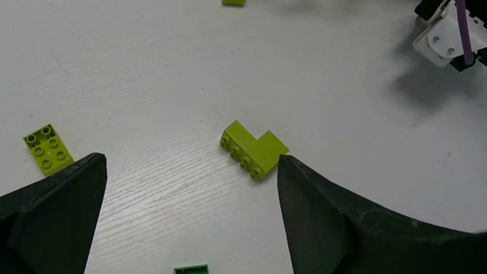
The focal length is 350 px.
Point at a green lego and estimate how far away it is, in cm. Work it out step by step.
Pixel: (49, 152)
Edge pixels: (34, 157), (62, 142)
Apparent size = √((62 − 34)² + (157 − 142)²) = 32 px
Actual size ≈ 3.1 cm
Depth = focal length × actual size / apparent size = 350 × 3.1 / 32 = 33.9 cm
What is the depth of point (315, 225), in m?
0.098
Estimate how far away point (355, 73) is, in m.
0.463
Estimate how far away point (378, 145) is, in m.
0.420
